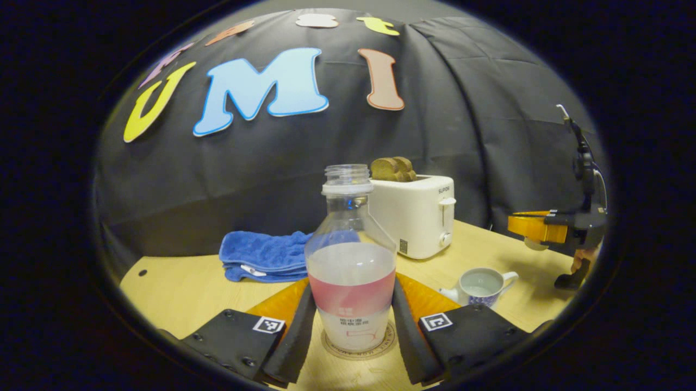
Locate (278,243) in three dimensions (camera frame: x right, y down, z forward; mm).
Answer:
(-167, 118, 373)

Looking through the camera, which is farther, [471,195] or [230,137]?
[471,195]

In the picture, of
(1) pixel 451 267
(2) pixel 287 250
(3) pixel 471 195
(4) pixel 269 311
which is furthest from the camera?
(3) pixel 471 195

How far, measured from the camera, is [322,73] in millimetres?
364

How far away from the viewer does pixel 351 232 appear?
3.83 inches

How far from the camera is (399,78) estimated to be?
377 mm

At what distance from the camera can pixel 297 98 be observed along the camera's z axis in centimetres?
35.8

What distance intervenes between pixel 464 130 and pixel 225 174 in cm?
66.7

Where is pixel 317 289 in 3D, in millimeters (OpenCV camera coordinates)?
(-20, 65, 94)

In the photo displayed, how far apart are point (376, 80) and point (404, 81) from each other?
0.082 m

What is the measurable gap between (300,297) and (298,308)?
0.015m

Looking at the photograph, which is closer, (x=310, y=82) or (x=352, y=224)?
(x=352, y=224)

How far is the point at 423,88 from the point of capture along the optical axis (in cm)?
36.9

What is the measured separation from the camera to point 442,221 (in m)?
0.284

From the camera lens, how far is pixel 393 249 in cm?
10.2

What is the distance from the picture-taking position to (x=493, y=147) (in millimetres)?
359

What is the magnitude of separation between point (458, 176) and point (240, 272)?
65.0 centimetres
